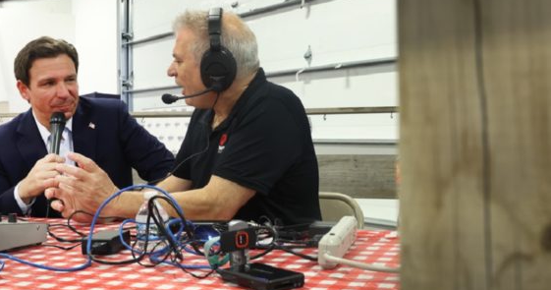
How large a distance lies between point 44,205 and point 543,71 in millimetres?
1748

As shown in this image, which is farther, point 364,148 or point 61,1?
point 61,1

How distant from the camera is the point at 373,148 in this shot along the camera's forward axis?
358 centimetres

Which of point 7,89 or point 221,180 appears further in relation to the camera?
point 7,89

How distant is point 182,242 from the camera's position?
3.44 feet

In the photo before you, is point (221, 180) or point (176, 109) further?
point (176, 109)

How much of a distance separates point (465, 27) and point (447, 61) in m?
0.02

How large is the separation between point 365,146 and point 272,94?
7.14 feet

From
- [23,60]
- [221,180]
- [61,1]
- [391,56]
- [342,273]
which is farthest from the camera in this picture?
[61,1]

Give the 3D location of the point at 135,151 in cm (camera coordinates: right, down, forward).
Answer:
(-55, 3, 209)

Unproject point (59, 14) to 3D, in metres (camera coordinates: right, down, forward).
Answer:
(-3.32, -2.01, 8.17)

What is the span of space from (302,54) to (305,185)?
269cm

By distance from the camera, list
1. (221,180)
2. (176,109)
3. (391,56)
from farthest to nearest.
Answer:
(176,109) > (391,56) > (221,180)

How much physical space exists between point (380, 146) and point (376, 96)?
1.08 ft

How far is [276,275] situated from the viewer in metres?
0.77

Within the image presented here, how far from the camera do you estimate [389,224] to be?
3628 mm

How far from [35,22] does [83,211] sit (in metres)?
8.09

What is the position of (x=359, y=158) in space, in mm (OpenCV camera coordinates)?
(391, 64, 2507)

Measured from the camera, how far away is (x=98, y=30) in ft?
23.1

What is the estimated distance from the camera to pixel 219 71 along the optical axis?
1.56m

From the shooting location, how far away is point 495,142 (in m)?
0.35

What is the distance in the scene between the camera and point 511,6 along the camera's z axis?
13.4 inches

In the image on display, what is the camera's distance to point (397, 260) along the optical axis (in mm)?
973
